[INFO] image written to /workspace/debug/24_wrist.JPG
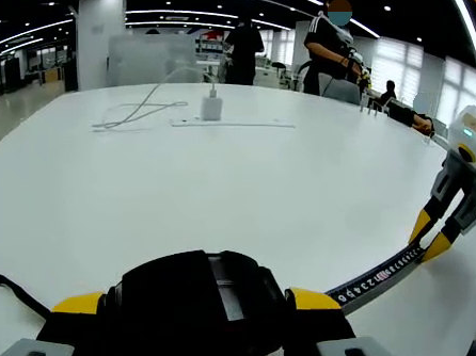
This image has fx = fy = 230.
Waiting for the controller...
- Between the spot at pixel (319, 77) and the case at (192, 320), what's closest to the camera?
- The case at (192, 320).
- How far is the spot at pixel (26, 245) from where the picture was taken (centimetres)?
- About 13.7 cm.
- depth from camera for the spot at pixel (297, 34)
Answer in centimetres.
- About 529.0 cm.
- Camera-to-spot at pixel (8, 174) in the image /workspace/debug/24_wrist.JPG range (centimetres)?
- About 22.1 cm.
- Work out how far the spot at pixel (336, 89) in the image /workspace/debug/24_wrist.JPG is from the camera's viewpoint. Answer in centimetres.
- About 132.6 cm.
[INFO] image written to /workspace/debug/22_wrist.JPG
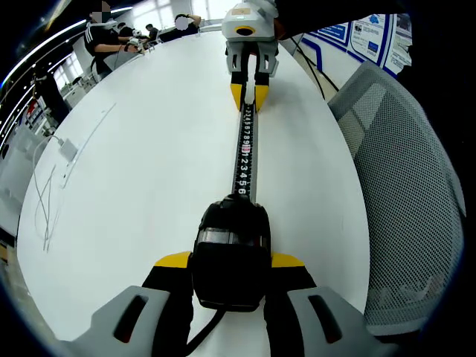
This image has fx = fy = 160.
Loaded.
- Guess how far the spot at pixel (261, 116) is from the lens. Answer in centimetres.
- About 25.0 cm.
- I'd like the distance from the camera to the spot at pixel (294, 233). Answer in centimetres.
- About 16.2 cm.
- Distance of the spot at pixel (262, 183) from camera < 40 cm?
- Yes.
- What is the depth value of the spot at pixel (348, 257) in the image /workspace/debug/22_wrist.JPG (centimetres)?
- About 14.3 cm.
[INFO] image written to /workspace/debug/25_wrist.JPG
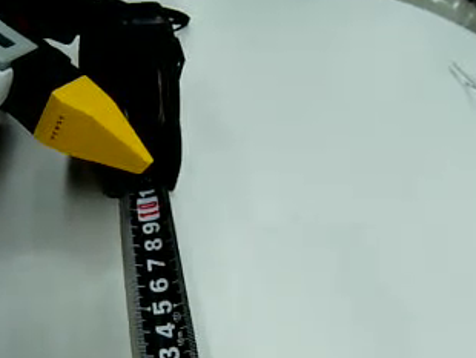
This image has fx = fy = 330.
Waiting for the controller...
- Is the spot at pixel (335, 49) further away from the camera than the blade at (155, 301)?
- Yes.
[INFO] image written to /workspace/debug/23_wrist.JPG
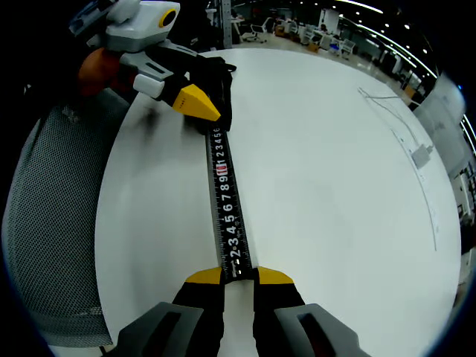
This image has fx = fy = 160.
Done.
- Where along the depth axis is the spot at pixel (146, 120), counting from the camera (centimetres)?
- About 21.8 cm.
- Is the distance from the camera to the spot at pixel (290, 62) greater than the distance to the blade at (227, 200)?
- Yes.
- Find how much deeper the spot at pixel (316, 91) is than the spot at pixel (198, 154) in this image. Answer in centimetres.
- About 5.3 cm.
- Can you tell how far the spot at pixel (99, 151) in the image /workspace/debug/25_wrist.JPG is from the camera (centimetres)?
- About 12.5 cm.
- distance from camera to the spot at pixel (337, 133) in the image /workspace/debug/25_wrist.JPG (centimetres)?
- About 21.8 cm.
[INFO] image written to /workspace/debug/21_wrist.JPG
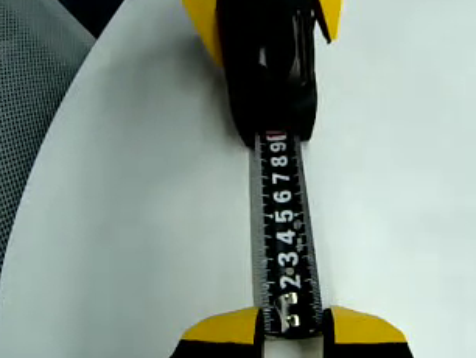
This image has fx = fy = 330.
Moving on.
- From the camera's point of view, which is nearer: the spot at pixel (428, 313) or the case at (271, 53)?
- The spot at pixel (428, 313).
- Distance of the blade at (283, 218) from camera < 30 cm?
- Yes.
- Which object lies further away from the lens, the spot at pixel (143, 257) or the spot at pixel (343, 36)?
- The spot at pixel (343, 36).
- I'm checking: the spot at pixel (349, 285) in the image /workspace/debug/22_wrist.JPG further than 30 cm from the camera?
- No.
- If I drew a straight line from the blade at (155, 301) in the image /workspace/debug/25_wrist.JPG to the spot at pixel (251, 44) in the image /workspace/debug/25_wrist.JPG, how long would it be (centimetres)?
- About 25.6 cm.
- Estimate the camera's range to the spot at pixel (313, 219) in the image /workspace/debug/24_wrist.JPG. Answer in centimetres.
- About 25.0 cm.
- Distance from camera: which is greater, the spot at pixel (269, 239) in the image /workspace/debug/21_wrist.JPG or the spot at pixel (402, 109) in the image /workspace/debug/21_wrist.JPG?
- The spot at pixel (402, 109) in the image /workspace/debug/21_wrist.JPG.
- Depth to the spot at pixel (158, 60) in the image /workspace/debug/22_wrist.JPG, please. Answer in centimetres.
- About 52.7 cm.
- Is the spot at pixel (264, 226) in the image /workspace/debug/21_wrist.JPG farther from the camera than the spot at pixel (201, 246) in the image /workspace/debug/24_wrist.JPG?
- No.
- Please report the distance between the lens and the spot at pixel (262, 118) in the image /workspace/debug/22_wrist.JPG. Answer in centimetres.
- About 24.7 cm.
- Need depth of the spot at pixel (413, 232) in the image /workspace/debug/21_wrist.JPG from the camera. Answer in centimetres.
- About 13.5 cm.
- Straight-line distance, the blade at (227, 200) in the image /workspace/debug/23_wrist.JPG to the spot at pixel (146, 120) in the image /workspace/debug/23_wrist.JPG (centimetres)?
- About 21.7 cm.
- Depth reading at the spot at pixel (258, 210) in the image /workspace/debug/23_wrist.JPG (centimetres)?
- About 14.5 cm.
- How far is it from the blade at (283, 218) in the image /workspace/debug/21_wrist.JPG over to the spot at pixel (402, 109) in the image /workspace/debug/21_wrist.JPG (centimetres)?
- About 10.3 cm.
